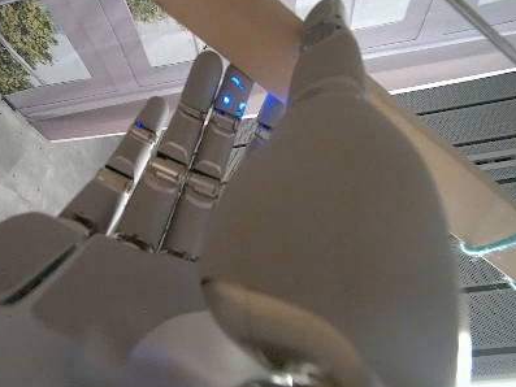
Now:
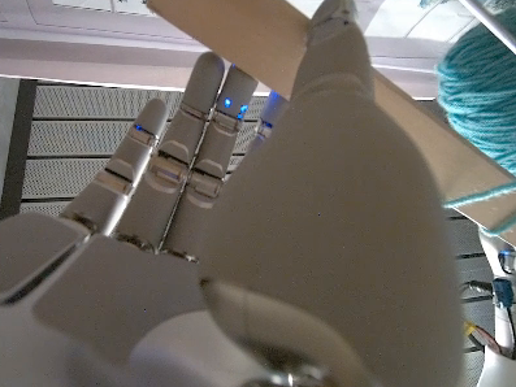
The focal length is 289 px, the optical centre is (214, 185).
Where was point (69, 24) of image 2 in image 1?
[164, 79]
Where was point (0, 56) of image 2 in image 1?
[116, 119]
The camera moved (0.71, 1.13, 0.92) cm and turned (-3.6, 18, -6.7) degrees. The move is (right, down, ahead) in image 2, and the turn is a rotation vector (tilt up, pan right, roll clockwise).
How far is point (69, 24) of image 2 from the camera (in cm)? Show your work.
Same point in image 1: (164, 79)
Lens distortion: small, but non-square pixels can throw off triangulation
Depth by eye ~ 62.1 cm
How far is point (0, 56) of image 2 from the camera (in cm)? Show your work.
Same point in image 1: (116, 119)
Lens distortion: small, but non-square pixels can throw off triangulation
Depth by eye ~ 67.3 cm
